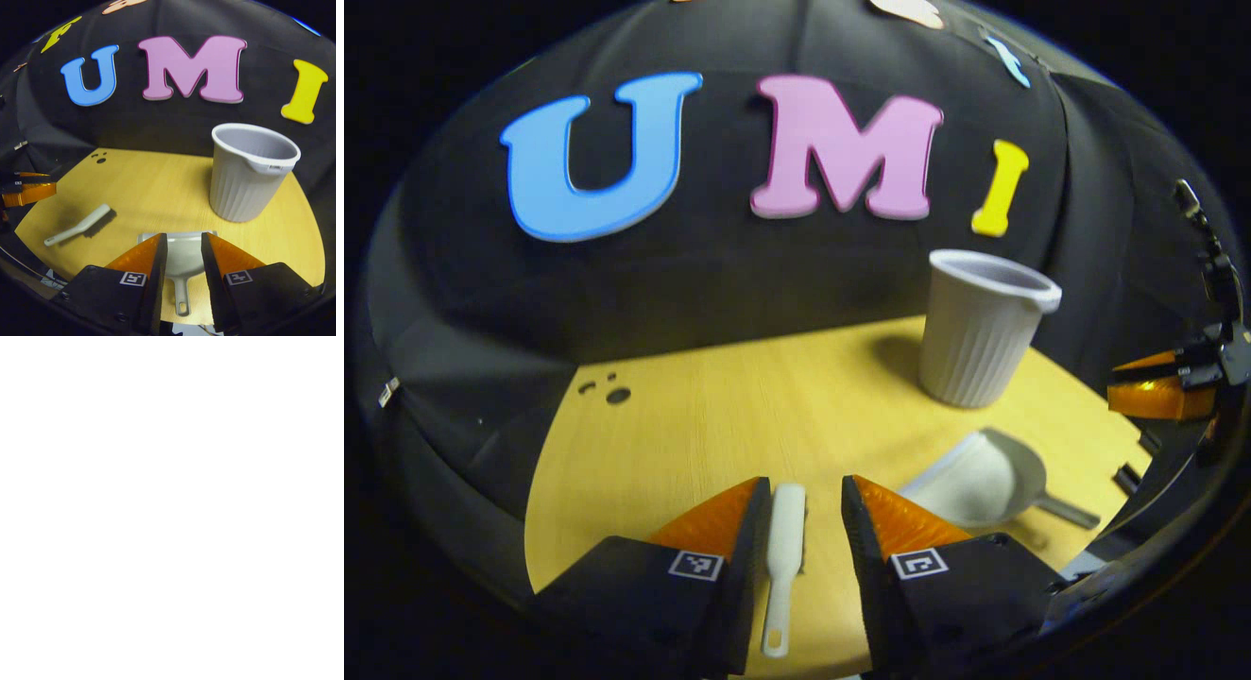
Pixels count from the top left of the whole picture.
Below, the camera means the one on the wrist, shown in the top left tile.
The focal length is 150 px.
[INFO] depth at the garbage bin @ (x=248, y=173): 8.7 inches
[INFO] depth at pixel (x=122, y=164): 27.1 inches
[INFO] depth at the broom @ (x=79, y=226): 13.5 inches
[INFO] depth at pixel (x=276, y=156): 12.2 inches
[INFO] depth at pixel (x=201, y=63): 13.0 inches
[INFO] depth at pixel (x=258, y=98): 14.0 inches
